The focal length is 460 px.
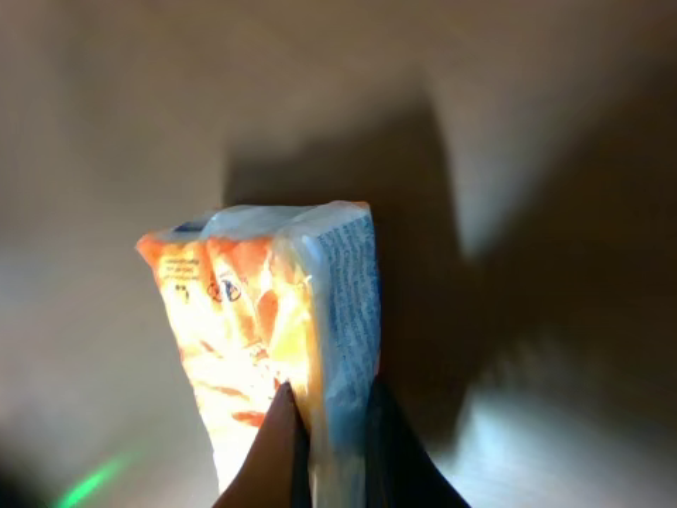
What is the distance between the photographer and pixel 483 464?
0.327ft

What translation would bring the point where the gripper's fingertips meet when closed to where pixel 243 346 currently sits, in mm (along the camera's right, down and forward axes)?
(-18, -14, 8)

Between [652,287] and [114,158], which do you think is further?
[114,158]

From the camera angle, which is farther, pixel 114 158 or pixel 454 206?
pixel 114 158

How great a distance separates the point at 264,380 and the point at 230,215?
39 mm

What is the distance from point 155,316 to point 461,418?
0.106 m

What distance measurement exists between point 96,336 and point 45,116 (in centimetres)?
8.7

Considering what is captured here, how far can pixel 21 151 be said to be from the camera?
171 mm

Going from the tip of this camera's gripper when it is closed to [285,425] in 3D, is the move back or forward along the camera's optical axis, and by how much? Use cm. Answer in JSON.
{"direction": "back", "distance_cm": 2.3}

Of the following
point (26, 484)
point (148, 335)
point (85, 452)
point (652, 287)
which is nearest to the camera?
point (652, 287)

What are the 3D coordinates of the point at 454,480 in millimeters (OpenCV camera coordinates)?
(27, 52, 105)

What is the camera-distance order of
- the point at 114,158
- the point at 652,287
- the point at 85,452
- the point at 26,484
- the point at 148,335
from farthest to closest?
the point at 26,484 → the point at 85,452 → the point at 148,335 → the point at 114,158 → the point at 652,287

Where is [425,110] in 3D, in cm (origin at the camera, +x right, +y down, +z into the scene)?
(1.5, -2.5, 8.2)

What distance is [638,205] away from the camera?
2.72 inches

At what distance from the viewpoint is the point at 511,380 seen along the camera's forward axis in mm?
89

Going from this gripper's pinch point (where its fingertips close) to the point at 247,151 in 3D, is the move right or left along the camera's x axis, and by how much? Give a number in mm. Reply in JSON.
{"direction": "left", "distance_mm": 18}

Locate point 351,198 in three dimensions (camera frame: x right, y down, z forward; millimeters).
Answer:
(3, -12, 96)

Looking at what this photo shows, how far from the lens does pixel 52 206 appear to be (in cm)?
17.0

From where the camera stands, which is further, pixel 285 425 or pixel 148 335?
pixel 148 335

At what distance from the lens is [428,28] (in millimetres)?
77

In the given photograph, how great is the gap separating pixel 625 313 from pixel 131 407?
0.600ft

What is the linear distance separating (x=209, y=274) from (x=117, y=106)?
0.065 m

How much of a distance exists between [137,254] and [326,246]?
0.309 ft

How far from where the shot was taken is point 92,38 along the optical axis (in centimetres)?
12.6

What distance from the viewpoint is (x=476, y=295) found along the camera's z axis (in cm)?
8.8

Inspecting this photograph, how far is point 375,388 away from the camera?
0.086 m

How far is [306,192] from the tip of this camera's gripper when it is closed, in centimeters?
4.9
